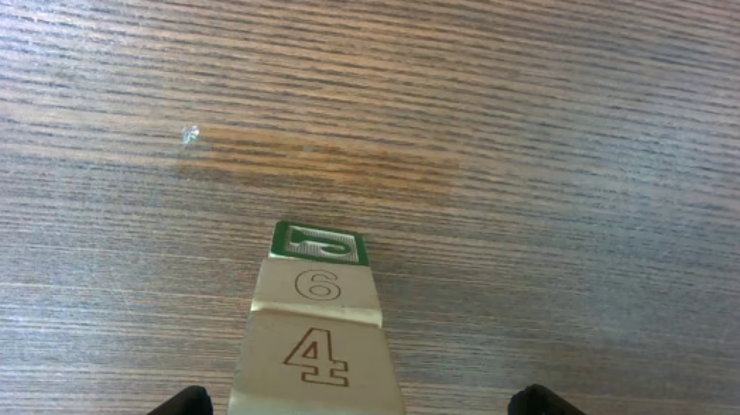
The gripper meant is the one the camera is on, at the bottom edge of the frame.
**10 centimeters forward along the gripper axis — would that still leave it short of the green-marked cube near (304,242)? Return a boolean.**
false

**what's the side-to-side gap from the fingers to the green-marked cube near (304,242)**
For the green-marked cube near (304,242): 2.0 centimeters left.

